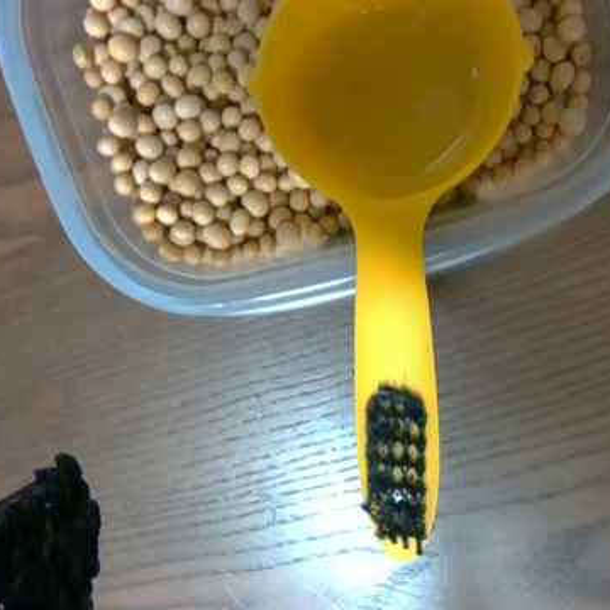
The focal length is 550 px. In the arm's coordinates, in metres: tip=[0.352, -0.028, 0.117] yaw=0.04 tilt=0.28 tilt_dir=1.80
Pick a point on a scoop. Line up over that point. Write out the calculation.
Scoop: at (392, 255)
Spot straight below the gripper: (363, 408)
Gap right in the picture ≈ 0.007 m
Gap up in the picture ≈ 0.040 m
Picture right, in the arm's axes = (cos(yaw), sin(yaw)) = (cos(0.04), sin(0.04)) = (0.999, 0.040)
Picture up, in the arm's axes = (-sin(yaw), cos(yaw)) = (-0.040, 0.999)
Move = gap right × picture right + gap up × picture up = 0.007 × (0.999, 0.040) + 0.040 × (-0.040, 0.999) = (0.005, 0.040) m
New position = tip + move = (0.352, -0.028) + (0.005, 0.040) = (0.357, 0.012) m
Distance to move = √(0.005² + 0.040²) = 0.040 m
Lined up before moving (within 0.02 m)? 0.040 ≥ 0.02, so no
